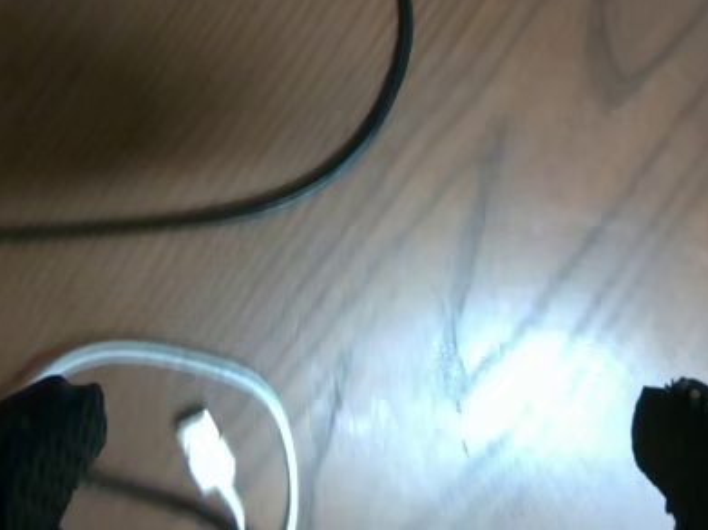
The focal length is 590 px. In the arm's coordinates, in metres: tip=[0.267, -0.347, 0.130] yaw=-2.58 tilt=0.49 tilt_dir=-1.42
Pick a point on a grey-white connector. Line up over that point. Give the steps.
Grey-white connector: pixel (198, 433)
Going straight down, the gripper lands at: (298, 288)
Gap right in the image ≈ -0.036 m
Gap up in the image ≈ -0.053 m
Image right, in the arm's axes = (cos(yaw), sin(yaw)) = (cos(-2.58), sin(-2.58)) = (-0.846, -0.533)
Image up, in the arm's axes = (-sin(yaw), cos(yaw)) = (0.533, -0.846)
Move = gap right × image right + gap up × image up = -0.036 × (-0.846, -0.533) + (-0.053) × (0.533, -0.846) = (0.002, 0.064) m
Goal = tip + move = (0.267, -0.347) + (0.002, 0.064) = (0.269, -0.283) m
Length of the move = √(0.002² + 0.064²) = 0.064 m
Lined up before moving (within 0.02 m)? 0.064 ≥ 0.02, so no
